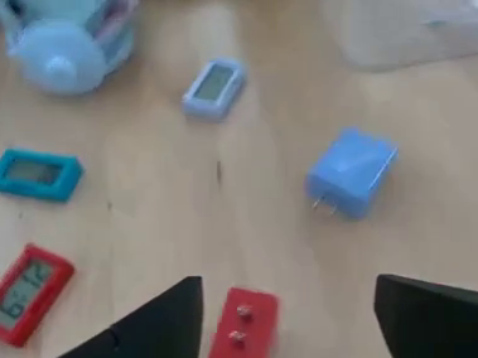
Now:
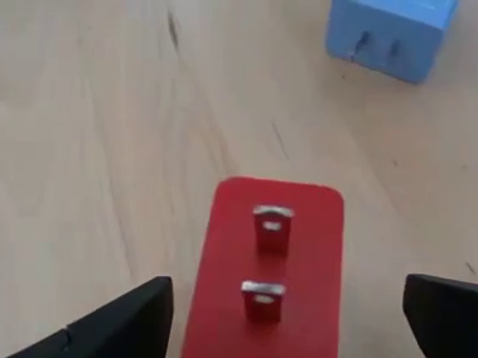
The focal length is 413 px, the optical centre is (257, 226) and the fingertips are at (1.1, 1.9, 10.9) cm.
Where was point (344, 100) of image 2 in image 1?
[310, 229]
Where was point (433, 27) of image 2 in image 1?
[358, 198]
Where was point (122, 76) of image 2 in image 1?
[189, 202]
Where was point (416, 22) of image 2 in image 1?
[350, 193]
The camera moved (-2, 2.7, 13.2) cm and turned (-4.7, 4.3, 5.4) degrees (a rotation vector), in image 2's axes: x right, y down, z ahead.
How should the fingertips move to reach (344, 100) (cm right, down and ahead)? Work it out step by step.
Same point in image 1: (310, 229)
Lens distortion: small
Corrected for the turn = (310, 229) rotated by (4.7, -4.3, -5.4) degrees = (277, 192)
Disparity in y = 192 − 100 = 92 px
Pixels from centre = 192 − 226 = -34 px
Depth = (focal length × move down − pixels from centre × move ahead) / disparity = (413 × 2.7 − (-34) × 13.2) / 92 = (1115.1 − (-448.8)) / 92 = 1563.9 / 92 = 17.0 cm
Right of the camera = (x − centre x) × depth / focal length = (344 − 257) × 17.0 / 413 = 3.6 cm
Down from the camera = (y − centre y) × depth / focal length = (100 − 226) × 17.0 / 413 = -5.2 cm
From the fingertips = (right, down, depth) − fingertips = (3.6, -5.2, 17.0) − (1.1, 1.9, 10.9) = (2.5, -7.1, 6.1) cm
Between the fingers? no
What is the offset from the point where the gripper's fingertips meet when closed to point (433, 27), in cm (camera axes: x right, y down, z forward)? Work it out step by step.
Same point in image 1: (358, 198)
Lens distortion: small
Corrected for the turn = (358, 198) rotated by (4.7, -4.3, -5.4) degrees = (322, 156)
Disparity in y = 156 − 27 = 129 px
Pixels from centre = 156 − 226 = -70 px
Depth = (focal length × move down − pixels from centre × move ahead) / disparity = (413 × 2.7 − (-70) × 13.2) / 129 = (1115.1 − (-924)) / 129 = 2039.1 / 129 = 15.8 cm
Right of the camera = (x − centre x) × depth / focal length = (433 − 257) × 15.8 / 413 = 6.7 cm
Down from the camera = (y − centre y) × depth / focal length = (27 − 226) × 15.8 / 413 = -7.6 cm
From the fingertips = (right, down, depth) − fingertips = (6.7, -7.6, 15.8) − (1.1, 1.9, 10.9) = (5.6, -9.5, 4.9) cm
Between the fingers? no
